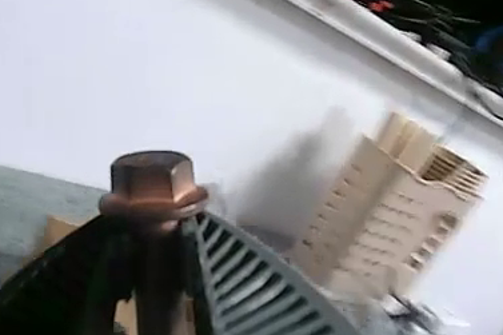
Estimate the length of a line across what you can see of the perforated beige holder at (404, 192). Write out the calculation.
Physical span ≈ 12.0 cm
Edges: (336, 180), (435, 254)
Apparent span = √((435 − 336)² + (254 − 180)²) = 124 px
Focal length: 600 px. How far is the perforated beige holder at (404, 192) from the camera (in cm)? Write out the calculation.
Distance from the camera = focal length × physical span / apparent span = 600 × 12.0 / 124 = 58.1 cm
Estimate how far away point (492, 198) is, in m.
0.77
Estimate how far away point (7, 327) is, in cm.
9.3
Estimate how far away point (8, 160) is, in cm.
51.1
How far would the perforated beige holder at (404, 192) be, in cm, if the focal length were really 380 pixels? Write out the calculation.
Distance from the camera = focal length × physical span / apparent span = 380 × 12.0 / 124 = 36.8 cm
